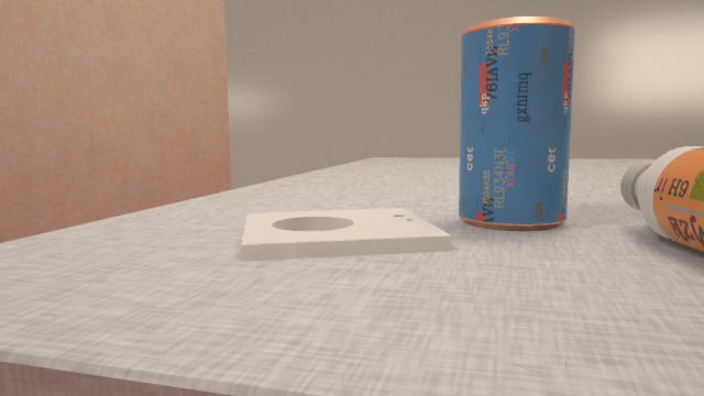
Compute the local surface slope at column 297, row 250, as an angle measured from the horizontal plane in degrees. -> about 90 degrees
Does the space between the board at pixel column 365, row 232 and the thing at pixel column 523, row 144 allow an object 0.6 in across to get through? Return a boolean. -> true
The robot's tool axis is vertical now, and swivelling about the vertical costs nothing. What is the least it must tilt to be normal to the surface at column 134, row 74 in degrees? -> about 90 degrees
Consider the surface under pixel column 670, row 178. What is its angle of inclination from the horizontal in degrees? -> about 65 degrees
